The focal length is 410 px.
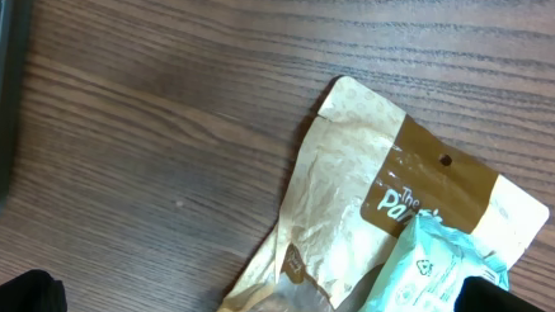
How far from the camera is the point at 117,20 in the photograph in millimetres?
232

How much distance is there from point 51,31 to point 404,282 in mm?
242

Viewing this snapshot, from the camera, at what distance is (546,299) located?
274 mm

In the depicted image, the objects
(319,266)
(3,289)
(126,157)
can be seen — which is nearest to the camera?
(3,289)

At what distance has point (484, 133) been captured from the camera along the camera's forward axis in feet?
0.82

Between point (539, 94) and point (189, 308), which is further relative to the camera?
point (189, 308)

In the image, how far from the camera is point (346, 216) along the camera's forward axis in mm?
223

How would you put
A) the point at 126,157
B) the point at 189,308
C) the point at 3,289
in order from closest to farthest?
the point at 3,289 → the point at 126,157 → the point at 189,308

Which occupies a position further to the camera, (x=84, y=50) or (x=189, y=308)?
(x=189, y=308)

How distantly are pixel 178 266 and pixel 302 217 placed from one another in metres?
0.10

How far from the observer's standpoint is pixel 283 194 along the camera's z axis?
0.26m

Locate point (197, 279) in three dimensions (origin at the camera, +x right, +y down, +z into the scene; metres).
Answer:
(-0.053, 0.082, 0.270)

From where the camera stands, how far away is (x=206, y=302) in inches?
10.80

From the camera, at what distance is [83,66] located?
238mm

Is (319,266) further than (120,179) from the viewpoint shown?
No

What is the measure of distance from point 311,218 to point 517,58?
0.15 m

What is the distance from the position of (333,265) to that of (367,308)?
0.03 metres

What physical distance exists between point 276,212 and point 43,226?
0.503ft

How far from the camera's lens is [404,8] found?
0.763ft

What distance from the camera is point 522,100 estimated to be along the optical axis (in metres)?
0.24

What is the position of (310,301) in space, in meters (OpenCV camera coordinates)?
(0.018, 0.080, 0.231)

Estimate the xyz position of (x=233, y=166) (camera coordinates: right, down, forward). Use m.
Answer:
(-0.028, 0.007, 0.253)

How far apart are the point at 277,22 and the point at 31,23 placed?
0.14 metres
